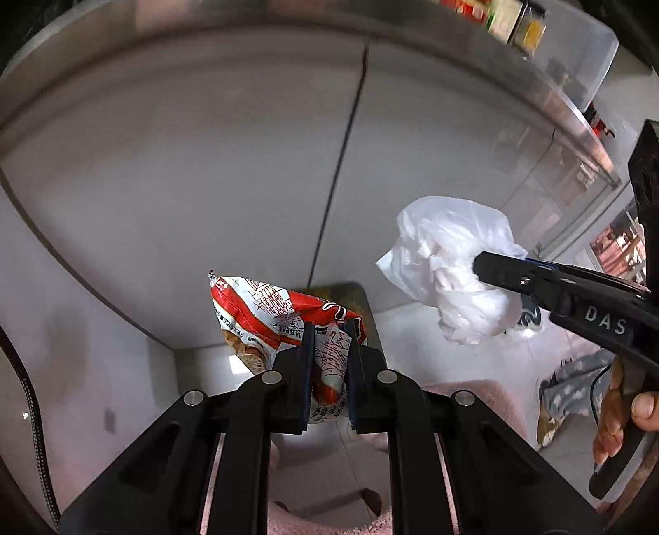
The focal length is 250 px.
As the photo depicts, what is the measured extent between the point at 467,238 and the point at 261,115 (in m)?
0.175

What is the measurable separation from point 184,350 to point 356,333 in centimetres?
69.4

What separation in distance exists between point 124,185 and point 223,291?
162 mm

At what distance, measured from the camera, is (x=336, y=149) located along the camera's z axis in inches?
8.72

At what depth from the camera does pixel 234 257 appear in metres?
0.322

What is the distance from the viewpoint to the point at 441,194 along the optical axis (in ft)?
1.067

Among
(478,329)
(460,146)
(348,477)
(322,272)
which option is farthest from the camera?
(348,477)

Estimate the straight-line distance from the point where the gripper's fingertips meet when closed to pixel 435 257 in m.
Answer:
0.080

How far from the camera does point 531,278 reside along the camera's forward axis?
9.6 centimetres

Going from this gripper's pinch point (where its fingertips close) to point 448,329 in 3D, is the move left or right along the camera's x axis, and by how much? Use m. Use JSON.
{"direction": "right", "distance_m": 0.074}

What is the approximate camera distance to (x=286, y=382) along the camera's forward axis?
79 mm

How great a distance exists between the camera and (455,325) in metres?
0.136

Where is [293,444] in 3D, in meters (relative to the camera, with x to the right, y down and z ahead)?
(-0.104, 0.511, 0.587)

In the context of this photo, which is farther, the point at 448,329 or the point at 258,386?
the point at 448,329

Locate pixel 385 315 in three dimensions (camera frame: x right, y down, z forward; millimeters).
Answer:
(185, 166, 808)

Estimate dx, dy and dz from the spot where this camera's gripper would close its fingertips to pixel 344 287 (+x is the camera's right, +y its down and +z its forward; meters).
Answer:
(0.029, 0.008, 0.355)

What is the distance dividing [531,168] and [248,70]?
0.456 m

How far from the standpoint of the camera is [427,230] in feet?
0.505

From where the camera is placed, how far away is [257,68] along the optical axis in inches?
5.21

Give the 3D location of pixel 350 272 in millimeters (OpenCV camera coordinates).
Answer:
(39, 13, 461)

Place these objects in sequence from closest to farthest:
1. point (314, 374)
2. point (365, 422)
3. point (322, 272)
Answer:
point (365, 422) < point (314, 374) < point (322, 272)

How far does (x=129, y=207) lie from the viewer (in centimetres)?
18.8

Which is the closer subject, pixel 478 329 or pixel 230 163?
pixel 478 329

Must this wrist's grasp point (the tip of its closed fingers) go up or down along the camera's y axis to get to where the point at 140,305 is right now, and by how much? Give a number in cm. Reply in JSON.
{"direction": "down", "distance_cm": 3.4}

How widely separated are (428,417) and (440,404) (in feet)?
0.045

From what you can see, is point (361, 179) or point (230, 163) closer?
point (230, 163)

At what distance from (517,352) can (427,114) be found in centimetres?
111.6
